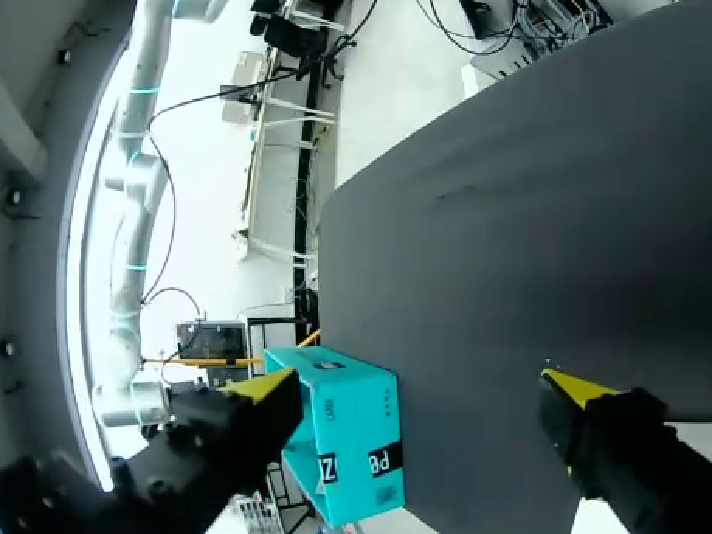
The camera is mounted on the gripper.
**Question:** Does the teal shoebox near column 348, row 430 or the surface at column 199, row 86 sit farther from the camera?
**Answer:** the surface at column 199, row 86

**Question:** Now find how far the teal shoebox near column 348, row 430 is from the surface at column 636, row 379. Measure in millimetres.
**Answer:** approximately 423 mm

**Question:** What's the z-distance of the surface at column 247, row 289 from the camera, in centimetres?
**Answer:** approximately 319.2 cm

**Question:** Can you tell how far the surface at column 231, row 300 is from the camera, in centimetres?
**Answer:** approximately 310.8 cm

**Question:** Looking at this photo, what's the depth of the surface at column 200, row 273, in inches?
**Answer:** approximately 118.3 in

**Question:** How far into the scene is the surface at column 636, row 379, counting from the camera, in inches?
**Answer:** approximately 7.7 in

